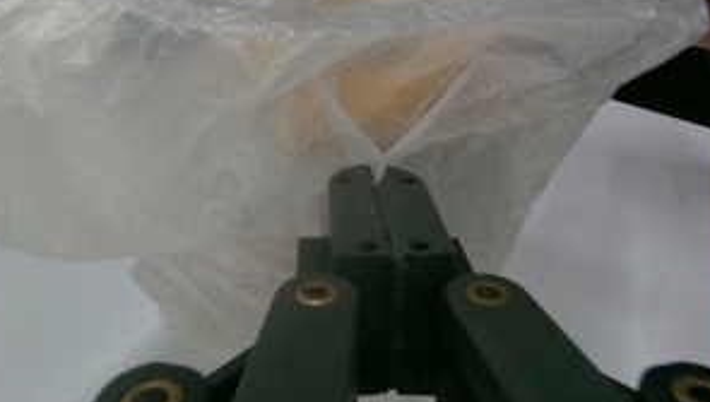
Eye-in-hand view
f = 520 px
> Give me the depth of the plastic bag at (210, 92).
145 millimeters or so.
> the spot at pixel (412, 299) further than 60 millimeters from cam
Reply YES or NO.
YES.
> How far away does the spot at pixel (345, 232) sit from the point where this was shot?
Somewhere near 87 millimeters.
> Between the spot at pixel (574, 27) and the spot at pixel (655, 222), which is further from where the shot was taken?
That's the spot at pixel (655, 222).
